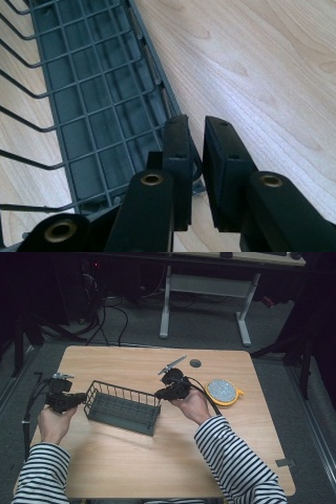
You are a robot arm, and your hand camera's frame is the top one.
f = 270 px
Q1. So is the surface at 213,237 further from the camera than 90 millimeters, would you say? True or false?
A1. true

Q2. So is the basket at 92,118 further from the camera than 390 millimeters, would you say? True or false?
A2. false

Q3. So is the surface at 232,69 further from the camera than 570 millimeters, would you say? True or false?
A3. false

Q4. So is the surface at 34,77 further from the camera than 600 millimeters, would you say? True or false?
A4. false

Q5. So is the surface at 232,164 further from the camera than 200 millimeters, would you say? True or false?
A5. false

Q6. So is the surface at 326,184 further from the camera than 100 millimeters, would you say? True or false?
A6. true

